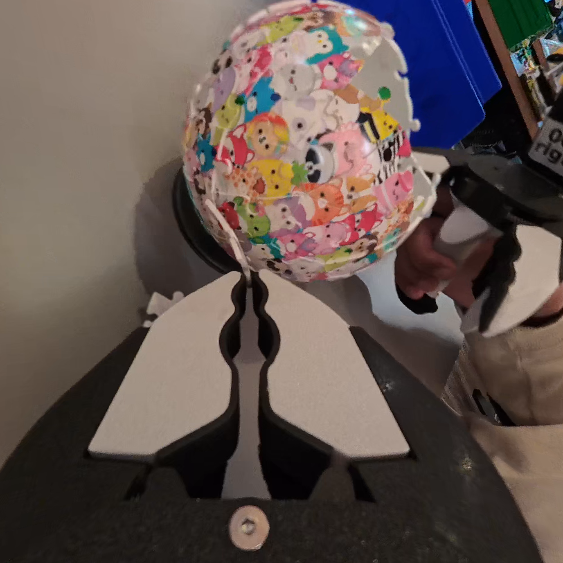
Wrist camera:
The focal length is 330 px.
* **farther object (the point at (379, 114) | the point at (97, 464)):** the point at (379, 114)
* **camera range to the point at (212, 415):** 6.7 cm
* **the point at (212, 415) / the point at (174, 243) distance:** 14.2 cm
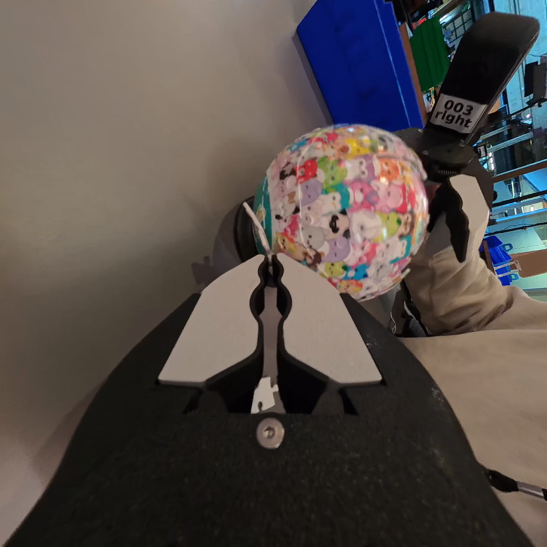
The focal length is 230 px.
* **farther object (the point at (368, 192) | the point at (505, 348)):** the point at (505, 348)
* **camera range to the point at (3, 433):** 9.3 cm
* **the point at (230, 337) / the point at (505, 348) distance:** 44.5 cm
